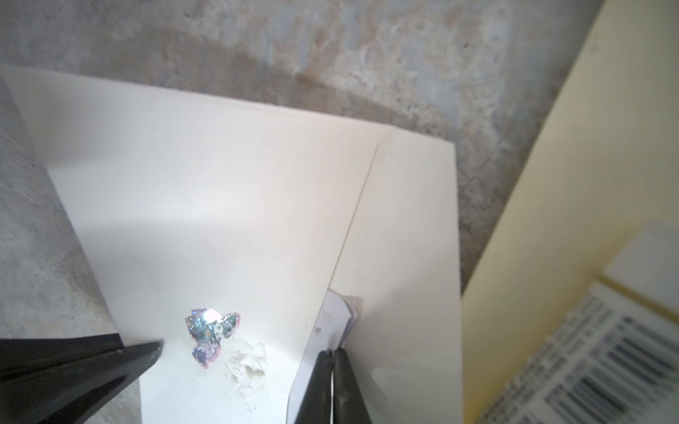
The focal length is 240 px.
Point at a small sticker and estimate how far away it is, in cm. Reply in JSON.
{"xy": [210, 327], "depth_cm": 11.4}
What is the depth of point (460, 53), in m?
0.066
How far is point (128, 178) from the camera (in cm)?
10.6
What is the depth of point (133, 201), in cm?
10.7
